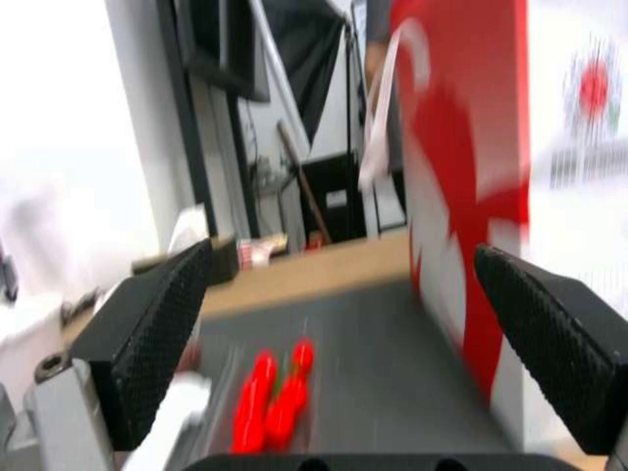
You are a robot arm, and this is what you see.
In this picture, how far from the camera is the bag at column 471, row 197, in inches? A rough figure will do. Around 11 in
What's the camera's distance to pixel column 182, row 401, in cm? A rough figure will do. Around 35 cm
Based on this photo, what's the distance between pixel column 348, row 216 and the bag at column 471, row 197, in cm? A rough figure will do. Around 244 cm
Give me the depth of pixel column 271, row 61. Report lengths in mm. Around 1236 mm
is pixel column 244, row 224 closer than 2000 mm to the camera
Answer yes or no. Yes
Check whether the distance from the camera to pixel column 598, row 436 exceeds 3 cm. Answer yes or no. Yes
